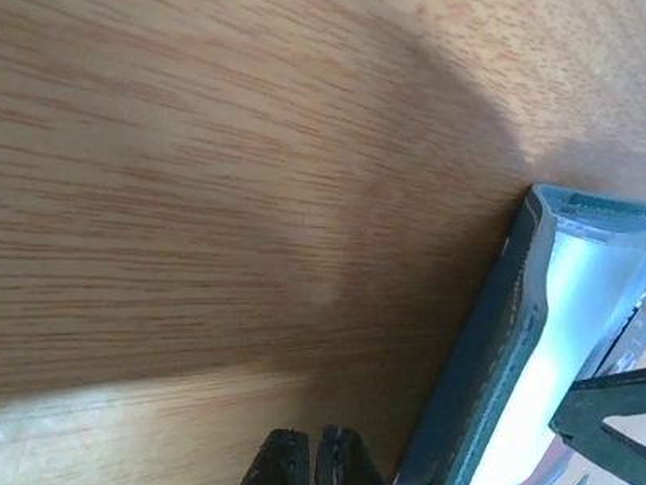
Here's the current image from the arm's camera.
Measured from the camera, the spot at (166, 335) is 9 centimetres away.
